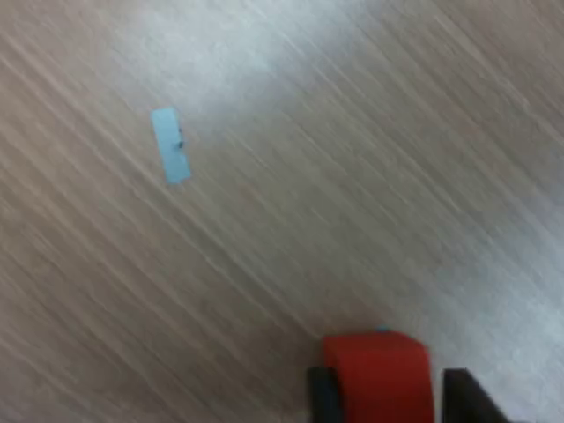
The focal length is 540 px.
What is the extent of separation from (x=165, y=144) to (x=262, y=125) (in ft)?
0.101

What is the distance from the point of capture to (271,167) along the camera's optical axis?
0.171 meters

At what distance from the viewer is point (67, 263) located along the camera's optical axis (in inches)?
6.43

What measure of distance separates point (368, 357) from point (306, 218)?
0.048 m

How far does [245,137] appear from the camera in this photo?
0.558 ft

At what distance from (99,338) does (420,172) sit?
11.3 cm

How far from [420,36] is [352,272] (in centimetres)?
8.0

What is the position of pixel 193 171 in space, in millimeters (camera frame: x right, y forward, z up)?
(-27, 168, 13)

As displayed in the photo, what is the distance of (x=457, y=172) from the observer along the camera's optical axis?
0.177m

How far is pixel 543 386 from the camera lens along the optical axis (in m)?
0.179

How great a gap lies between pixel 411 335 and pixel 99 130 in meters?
0.117

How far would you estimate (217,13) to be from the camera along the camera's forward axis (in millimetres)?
170

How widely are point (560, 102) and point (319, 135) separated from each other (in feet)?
0.269

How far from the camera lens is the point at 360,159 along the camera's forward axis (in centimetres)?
17.4

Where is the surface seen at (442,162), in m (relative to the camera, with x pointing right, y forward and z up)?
(0.053, 0.177, 0.017)

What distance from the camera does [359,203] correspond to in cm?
17.4

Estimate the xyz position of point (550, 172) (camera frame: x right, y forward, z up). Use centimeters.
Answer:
(8.9, 18.1, 1.4)

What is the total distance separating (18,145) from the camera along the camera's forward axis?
0.162m
